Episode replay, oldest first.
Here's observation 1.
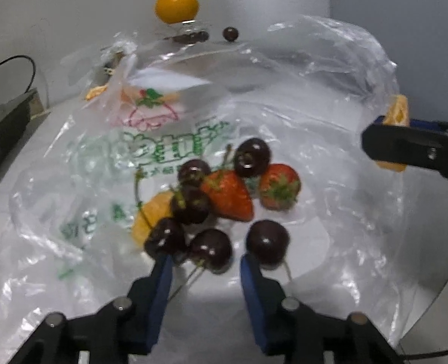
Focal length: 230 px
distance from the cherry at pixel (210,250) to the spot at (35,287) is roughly 13.6 centimeters
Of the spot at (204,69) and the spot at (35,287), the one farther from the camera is the spot at (204,69).
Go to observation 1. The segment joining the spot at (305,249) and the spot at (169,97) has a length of 17.4 centimeters.
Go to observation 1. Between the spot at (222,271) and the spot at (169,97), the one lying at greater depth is the spot at (169,97).
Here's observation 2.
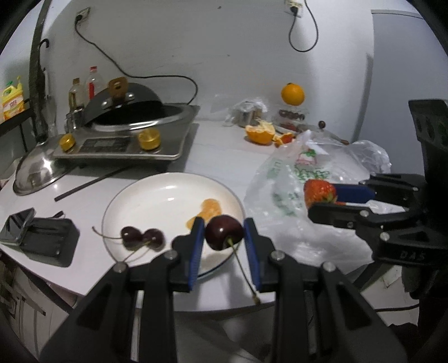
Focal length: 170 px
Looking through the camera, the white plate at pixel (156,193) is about 25.9 centimeters away.
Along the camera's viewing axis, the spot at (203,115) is 70.1 centimeters out.
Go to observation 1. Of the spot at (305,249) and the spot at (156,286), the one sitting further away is the spot at (305,249).
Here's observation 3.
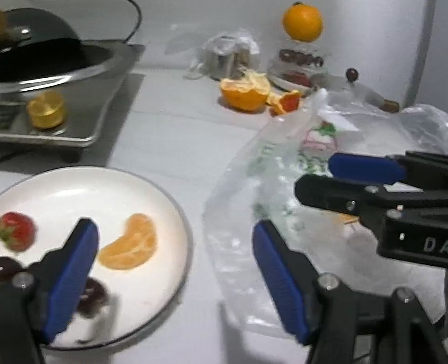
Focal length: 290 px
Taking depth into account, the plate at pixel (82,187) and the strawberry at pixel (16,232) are 8.6 centimeters apart.
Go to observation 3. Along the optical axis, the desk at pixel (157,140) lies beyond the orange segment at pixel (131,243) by 18.1 centimeters.
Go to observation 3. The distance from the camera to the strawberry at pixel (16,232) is 18.0 centimeters.
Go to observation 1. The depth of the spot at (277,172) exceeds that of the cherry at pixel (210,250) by 3.0 centimeters.
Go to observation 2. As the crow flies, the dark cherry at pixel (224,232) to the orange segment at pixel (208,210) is 11.3 centimeters.
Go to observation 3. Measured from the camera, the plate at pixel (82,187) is 25.3 centimeters away.
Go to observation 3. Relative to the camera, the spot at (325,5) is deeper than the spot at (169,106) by 16.9 centimeters.
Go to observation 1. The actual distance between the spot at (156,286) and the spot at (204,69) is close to 19.4 centimeters.
